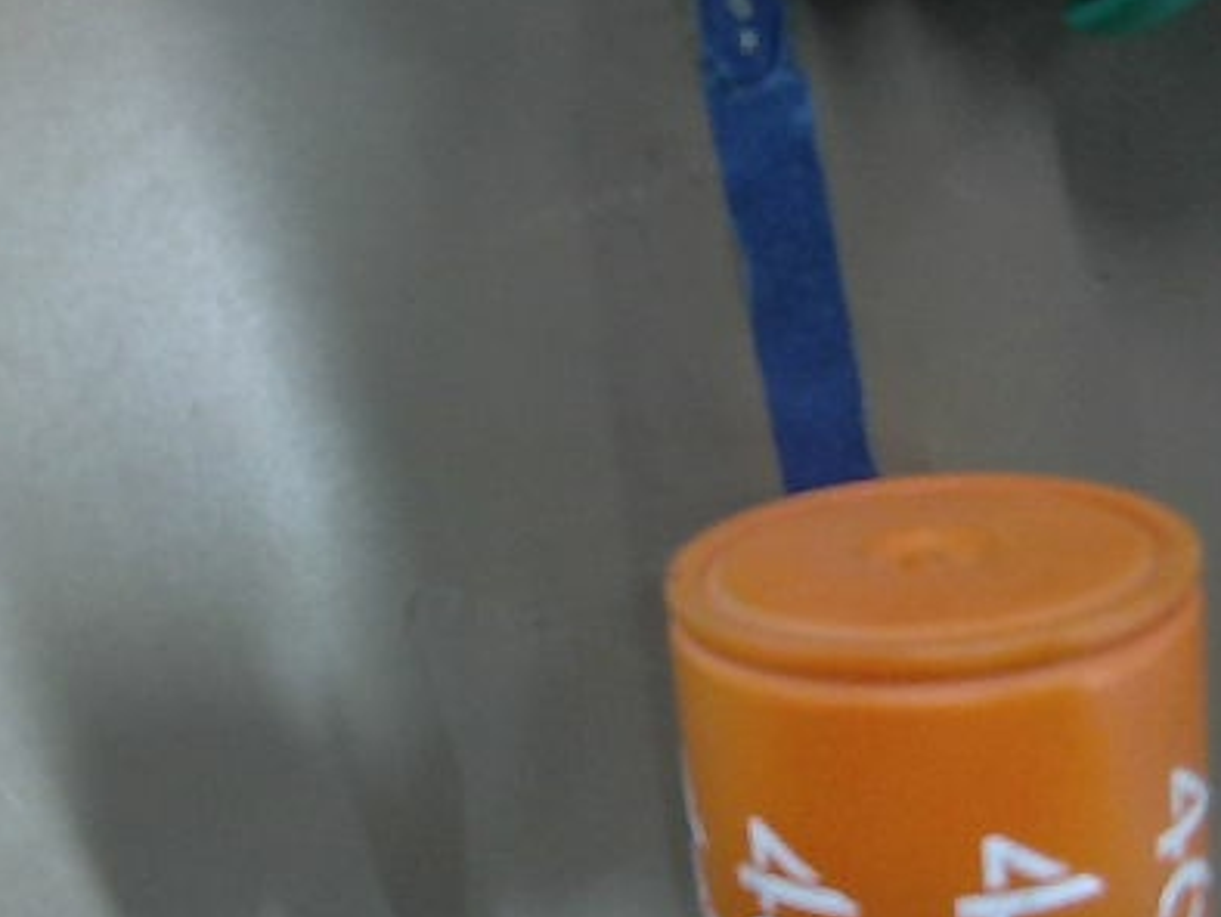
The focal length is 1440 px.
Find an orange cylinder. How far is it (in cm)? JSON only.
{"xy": [943, 710], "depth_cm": 10.7}
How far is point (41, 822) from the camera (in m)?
0.145
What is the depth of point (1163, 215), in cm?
14.7
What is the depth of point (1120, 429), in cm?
15.2
